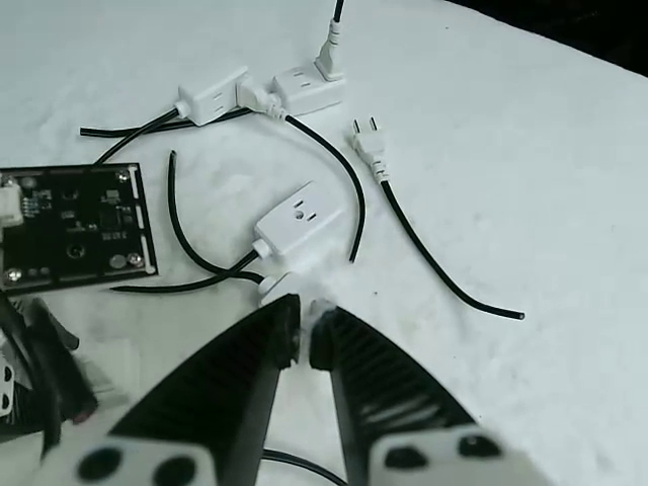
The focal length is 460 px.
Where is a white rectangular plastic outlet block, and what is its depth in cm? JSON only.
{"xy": [302, 88], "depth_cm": 31.8}
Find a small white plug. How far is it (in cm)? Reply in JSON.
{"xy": [368, 142], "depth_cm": 30.9}
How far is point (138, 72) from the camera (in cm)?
33.8
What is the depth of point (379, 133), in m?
0.313
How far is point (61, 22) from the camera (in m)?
0.358
